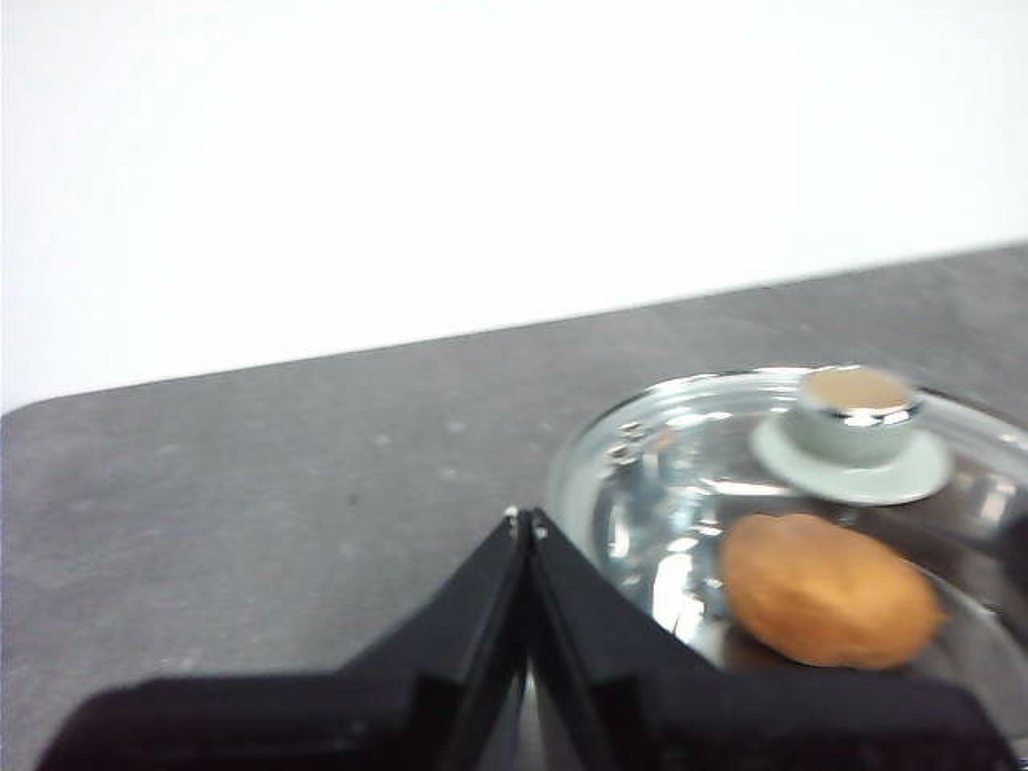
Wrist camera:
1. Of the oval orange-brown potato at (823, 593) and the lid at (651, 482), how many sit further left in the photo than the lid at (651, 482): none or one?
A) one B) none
B)
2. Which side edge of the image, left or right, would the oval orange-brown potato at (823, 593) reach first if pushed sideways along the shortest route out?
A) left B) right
B)
